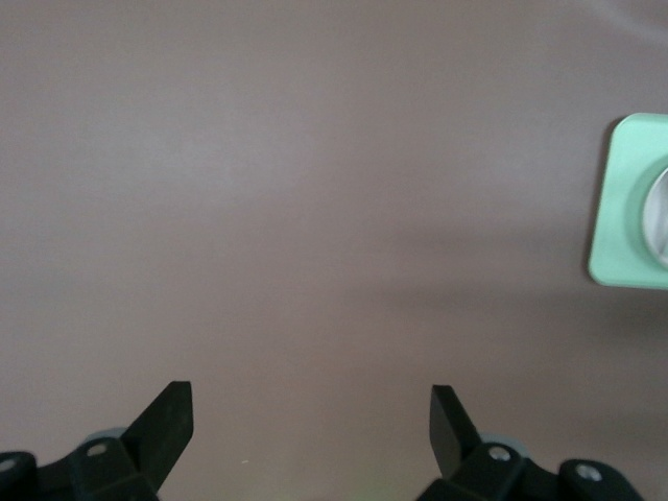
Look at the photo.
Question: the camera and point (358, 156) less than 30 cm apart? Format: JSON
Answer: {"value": false}

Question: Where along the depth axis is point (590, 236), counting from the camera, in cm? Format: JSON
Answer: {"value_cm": 64.7}

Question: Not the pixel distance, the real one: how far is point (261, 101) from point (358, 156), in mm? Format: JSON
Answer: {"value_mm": 168}

